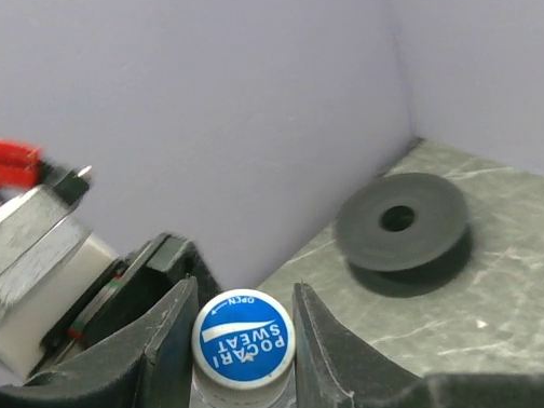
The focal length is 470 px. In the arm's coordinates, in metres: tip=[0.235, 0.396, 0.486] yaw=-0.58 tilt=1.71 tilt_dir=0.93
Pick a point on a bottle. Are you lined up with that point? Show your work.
Bottle: at (244, 339)
Going straight down, the gripper lands: below the picture
Gap right in the picture ≈ 0.006 m
Gap up in the picture ≈ -0.028 m, after correcting for the viewing angle (in raw pixels, the point is above the landing spot)
Picture right, in the arm's axes = (cos(yaw), sin(yaw)) = (cos(-0.58), sin(-0.58)) = (0.836, -0.548)
Picture up, in the arm's axes = (-sin(yaw), cos(yaw)) = (0.548, 0.836)
Move = gap right * picture right + gap up * picture up = 0.006 * (0.836, -0.548) + (-0.028) * (0.548, 0.836) = (-0.010, -0.027) m
Target = tip + move = (0.235, 0.396) + (-0.010, -0.027) = (0.225, 0.369) m
Length of the move = sqrt((-0.010)^2 + (-0.027)^2) = 0.029 m
Lined up (within 0.02 m)? 0.029 >= 0.02, so no
